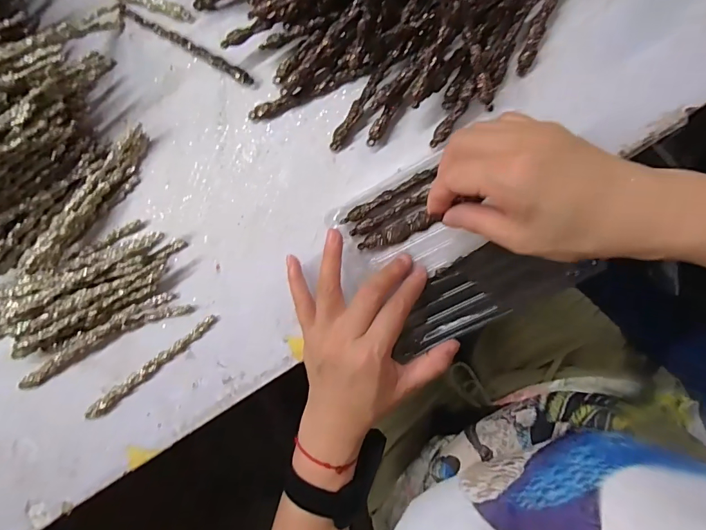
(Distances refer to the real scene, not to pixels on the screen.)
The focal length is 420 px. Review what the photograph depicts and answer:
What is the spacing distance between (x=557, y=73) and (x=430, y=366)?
0.855ft

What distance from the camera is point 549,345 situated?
0.457 meters

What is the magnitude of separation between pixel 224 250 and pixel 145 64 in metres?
0.193

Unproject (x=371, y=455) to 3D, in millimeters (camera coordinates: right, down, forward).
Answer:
(17, 174, 400)

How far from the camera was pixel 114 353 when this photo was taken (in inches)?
16.04

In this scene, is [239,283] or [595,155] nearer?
[595,155]

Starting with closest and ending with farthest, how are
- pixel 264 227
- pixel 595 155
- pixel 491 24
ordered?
1. pixel 595 155
2. pixel 491 24
3. pixel 264 227

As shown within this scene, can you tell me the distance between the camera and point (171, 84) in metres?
0.386

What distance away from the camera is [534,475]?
23.3 cm

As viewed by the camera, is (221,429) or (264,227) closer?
(264,227)

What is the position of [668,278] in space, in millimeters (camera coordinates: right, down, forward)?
(663, 26, 871)

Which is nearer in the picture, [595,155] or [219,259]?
[595,155]

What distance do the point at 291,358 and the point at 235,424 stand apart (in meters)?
0.354

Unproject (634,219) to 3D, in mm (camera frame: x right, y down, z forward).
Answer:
(153, -25, 223)

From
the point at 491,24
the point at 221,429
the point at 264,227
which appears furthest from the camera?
the point at 221,429

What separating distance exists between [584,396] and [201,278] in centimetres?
36.3

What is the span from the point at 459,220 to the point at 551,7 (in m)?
0.198

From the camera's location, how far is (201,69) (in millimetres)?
380

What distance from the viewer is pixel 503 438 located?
0.361m

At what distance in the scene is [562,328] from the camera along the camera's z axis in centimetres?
46.3

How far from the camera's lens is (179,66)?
1.265 feet

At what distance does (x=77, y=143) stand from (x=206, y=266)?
0.544 ft

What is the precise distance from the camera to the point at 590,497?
20.9 cm
